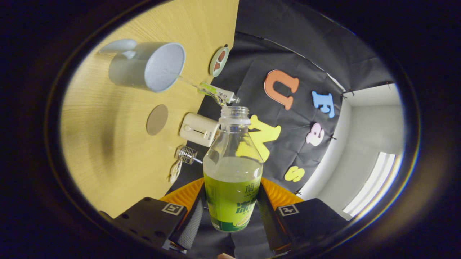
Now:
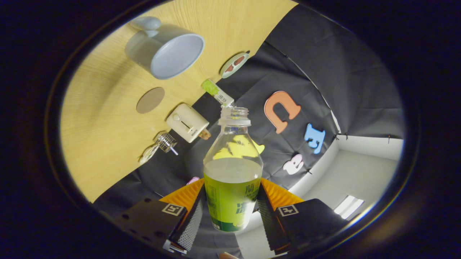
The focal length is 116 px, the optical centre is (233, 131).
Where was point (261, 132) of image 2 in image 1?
[272, 114]
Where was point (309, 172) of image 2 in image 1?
[333, 137]
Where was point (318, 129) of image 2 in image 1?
[324, 93]
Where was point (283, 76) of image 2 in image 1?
[268, 56]
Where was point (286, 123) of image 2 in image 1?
[291, 98]
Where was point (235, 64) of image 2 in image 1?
[219, 61]
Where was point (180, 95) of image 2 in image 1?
[182, 106]
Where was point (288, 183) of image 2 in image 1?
[317, 155]
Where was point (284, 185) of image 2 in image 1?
[314, 159]
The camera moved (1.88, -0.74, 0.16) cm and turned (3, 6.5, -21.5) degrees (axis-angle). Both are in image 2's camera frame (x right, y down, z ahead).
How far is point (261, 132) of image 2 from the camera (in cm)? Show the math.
Match in image 1: (272, 114)
Lens distortion: small
Without the rotation = (272, 114) rotated by (-3, -6.5, 21.5) degrees = (260, 133)
Shift in x = 260 - 261 = -1 px, too small to triangulate
Depth ≈ 83.9 cm
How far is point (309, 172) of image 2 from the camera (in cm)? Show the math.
Match in image 1: (333, 137)
Lens distortion: too large to triangulate
Depth ≈ 108.6 cm
